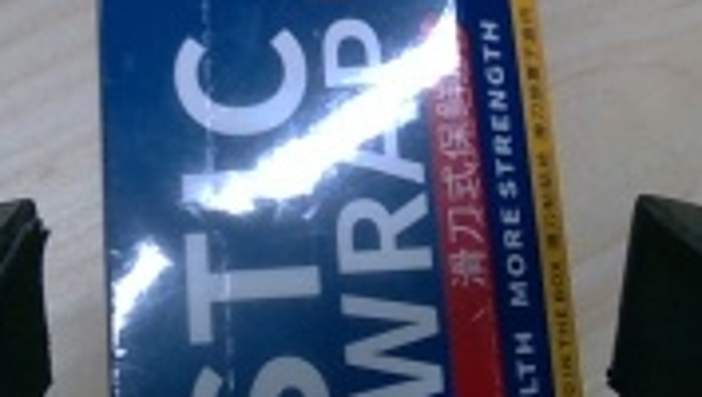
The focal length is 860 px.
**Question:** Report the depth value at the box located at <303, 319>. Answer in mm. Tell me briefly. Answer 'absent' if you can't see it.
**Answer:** About 73 mm from the camera.

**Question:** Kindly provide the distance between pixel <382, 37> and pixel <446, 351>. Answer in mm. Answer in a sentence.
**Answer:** That's roughly 28 mm.

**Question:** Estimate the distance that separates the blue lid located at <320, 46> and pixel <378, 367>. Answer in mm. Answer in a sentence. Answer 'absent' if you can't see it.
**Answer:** absent

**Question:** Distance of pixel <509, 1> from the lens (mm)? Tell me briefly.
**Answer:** Depth: 81 mm.

